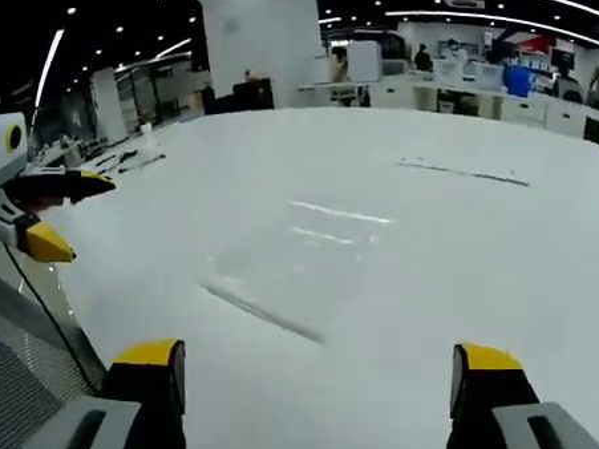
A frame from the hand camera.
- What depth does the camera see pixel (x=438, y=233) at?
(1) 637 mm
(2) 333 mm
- (2) 333 mm
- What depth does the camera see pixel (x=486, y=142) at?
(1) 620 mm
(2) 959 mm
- (1) 620 mm
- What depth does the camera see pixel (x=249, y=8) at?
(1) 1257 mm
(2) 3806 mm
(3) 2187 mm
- (3) 2187 mm
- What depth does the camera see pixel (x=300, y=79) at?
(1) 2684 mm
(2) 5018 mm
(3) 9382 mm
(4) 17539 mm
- (1) 2684 mm
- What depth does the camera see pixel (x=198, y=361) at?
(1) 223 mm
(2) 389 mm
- (1) 223 mm
